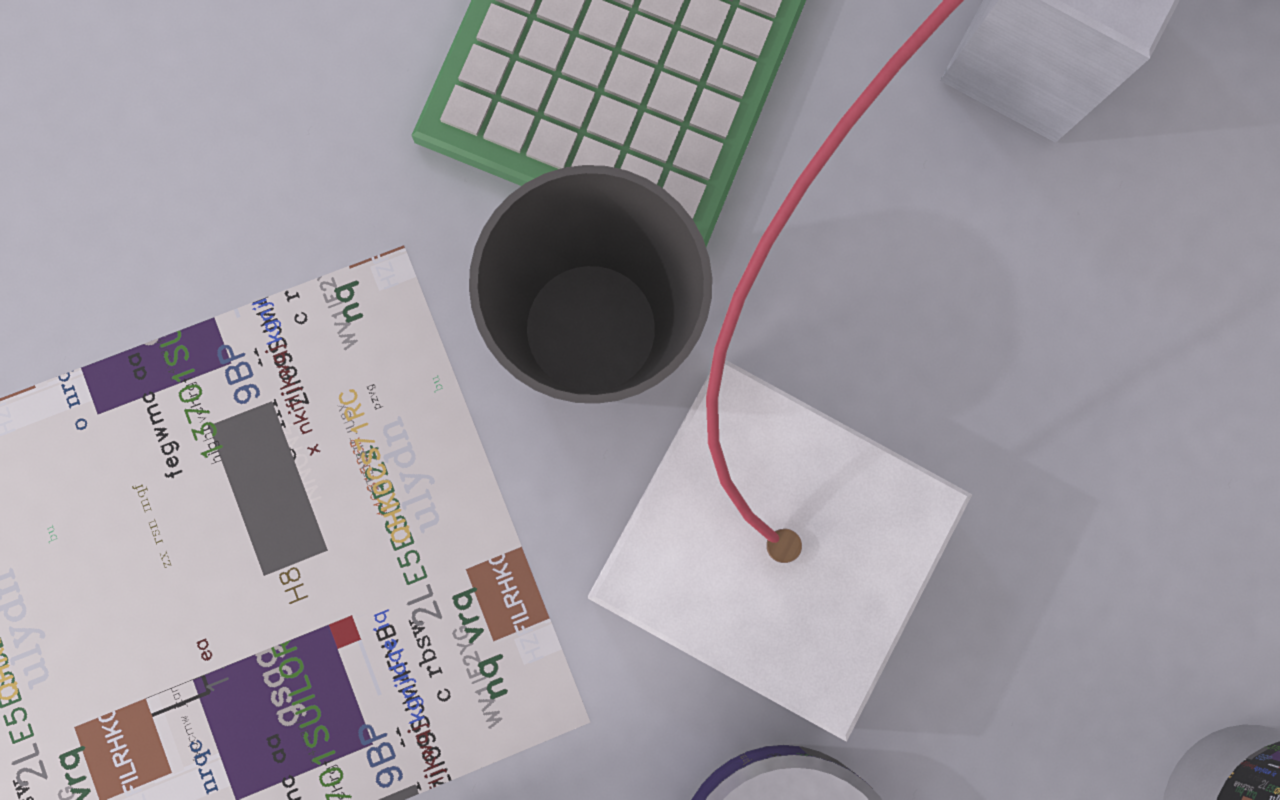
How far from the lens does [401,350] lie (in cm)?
52.2

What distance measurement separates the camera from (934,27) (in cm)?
35.8

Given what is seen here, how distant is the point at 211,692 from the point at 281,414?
0.11 m

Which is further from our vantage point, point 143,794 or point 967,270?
point 967,270

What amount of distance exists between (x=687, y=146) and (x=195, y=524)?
0.826 ft

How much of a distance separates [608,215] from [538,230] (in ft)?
0.09

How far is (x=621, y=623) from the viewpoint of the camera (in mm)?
512

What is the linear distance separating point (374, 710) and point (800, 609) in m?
0.17

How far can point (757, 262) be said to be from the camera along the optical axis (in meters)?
0.39

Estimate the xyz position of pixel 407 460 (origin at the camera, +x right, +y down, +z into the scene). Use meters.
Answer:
(-0.095, 0.025, 0.516)

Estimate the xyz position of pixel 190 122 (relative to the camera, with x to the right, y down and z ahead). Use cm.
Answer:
(-18.9, -11.6, 53.1)

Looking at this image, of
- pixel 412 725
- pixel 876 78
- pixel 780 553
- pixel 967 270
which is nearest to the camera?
pixel 876 78

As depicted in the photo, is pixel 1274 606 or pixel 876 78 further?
pixel 1274 606

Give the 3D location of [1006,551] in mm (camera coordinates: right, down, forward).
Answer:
(151, 62, 522)

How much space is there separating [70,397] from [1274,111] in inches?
20.61

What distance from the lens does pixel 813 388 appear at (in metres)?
0.53

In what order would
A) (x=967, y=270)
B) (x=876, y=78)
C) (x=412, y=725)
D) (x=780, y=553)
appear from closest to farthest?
(x=876, y=78) < (x=780, y=553) < (x=412, y=725) < (x=967, y=270)

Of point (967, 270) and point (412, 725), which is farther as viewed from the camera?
point (967, 270)

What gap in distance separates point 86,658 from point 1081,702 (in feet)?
1.31

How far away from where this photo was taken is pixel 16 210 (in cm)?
52.3

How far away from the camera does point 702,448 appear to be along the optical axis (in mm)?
477

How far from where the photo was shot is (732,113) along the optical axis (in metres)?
0.52

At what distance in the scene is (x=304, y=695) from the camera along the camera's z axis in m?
0.50
